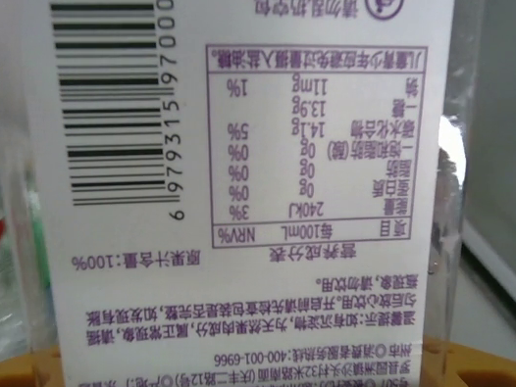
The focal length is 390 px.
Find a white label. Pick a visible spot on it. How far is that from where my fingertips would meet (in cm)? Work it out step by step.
Where the fingertips would meet: pixel (249, 351), depth ≈ 9.3 cm
White label: pixel (233, 126), depth ≈ 5.1 cm
Forward = object depth - fingertip depth = 5.1 - 9.3 = -4.2 cm
Right of the fingertips ≈ -0.3 cm
Down from the fingertips ≈ -4.6 cm
Straight-line distance = √(forward² + right² + down²) = √((-4.2)² + (-0.3)² + (-4.6)²) = 6.2 cm
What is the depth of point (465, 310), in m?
0.775
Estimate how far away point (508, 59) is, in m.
0.679
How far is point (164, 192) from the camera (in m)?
0.051
